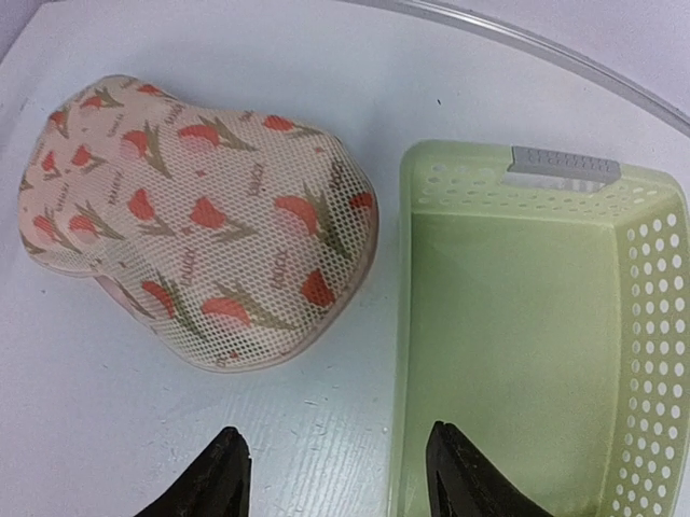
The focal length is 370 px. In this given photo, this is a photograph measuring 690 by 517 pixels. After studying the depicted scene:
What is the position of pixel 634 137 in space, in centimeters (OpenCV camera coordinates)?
(29.2, -12.1, 27.0)

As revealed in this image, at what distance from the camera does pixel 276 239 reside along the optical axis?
0.204m

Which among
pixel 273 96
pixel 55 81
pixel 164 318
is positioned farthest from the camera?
pixel 55 81

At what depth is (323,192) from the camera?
210mm

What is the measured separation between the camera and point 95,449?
9.60 inches

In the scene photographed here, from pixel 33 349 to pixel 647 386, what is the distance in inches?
20.59

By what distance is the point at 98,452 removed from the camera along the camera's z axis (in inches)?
9.57

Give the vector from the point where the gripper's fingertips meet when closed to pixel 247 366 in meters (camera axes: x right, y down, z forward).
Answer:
(-0.054, 0.013, 0.117)

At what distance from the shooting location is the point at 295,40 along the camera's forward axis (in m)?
0.303

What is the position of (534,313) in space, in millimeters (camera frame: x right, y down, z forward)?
(146, 40, 248)

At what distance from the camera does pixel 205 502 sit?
0.064m

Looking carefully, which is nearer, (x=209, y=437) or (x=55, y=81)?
(x=209, y=437)

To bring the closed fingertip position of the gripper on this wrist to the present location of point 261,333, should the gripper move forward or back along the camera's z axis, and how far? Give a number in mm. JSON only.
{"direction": "forward", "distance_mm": 108}

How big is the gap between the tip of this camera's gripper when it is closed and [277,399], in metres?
0.166

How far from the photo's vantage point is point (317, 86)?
0.291 m

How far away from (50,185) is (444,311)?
30.7 centimetres

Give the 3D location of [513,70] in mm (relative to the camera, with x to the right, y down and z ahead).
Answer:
(163, -175, 287)

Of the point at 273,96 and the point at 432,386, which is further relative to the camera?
the point at 273,96

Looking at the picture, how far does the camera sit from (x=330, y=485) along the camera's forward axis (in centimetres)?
23.4

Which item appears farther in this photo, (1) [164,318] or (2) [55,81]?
(2) [55,81]

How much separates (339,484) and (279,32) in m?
0.389

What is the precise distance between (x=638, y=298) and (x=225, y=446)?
297 mm

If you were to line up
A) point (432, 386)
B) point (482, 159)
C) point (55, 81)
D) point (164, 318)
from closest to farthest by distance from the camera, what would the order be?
point (482, 159)
point (164, 318)
point (432, 386)
point (55, 81)

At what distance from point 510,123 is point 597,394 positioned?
0.236 metres

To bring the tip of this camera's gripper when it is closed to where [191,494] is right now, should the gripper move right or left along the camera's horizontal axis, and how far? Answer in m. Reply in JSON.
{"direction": "left", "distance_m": 0.030}

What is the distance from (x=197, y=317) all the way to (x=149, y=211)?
7.0 centimetres

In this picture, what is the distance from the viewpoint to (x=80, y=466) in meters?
0.241
